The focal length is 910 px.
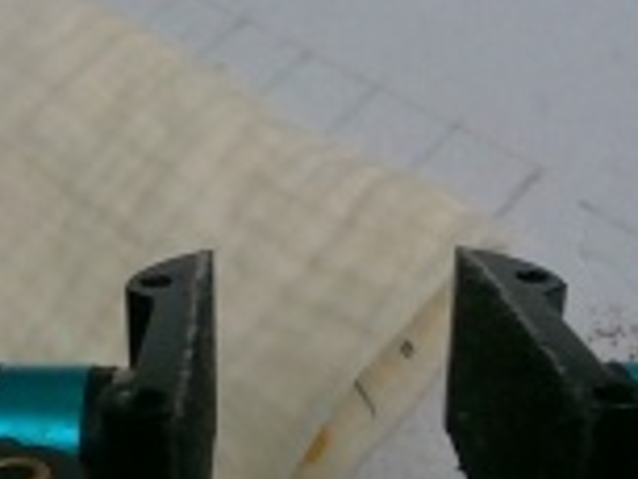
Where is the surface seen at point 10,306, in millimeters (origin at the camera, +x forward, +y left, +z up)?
(166, 58, -13)

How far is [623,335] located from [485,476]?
73mm

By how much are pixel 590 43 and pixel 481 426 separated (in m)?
0.130

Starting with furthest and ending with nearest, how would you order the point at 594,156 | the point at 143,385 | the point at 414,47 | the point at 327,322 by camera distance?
the point at 414,47, the point at 594,156, the point at 327,322, the point at 143,385

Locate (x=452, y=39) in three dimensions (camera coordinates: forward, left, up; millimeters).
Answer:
(206, -29, 44)

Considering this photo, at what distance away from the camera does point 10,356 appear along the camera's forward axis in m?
0.159

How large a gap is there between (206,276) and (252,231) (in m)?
0.070

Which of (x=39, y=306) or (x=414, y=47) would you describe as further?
(x=414, y=47)

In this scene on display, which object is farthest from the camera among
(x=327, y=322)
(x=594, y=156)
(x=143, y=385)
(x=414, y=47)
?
(x=414, y=47)

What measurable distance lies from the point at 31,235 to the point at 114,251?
0.060 feet

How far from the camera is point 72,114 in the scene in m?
0.197

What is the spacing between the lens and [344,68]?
0.662 ft

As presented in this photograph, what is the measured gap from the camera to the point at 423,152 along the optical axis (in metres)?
0.185

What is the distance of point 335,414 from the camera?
0.150m

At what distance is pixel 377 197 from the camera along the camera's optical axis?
0.178 m

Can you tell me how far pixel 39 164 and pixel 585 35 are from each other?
0.395 feet

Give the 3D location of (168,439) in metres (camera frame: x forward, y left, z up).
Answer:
(0.072, 0.012, -0.016)

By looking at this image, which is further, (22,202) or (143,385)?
(22,202)

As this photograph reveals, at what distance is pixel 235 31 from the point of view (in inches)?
8.35

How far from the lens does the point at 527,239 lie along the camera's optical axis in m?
0.170

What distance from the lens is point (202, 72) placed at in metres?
0.203

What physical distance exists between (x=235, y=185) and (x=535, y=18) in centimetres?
7.9

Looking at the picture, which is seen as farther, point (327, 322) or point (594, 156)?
point (594, 156)
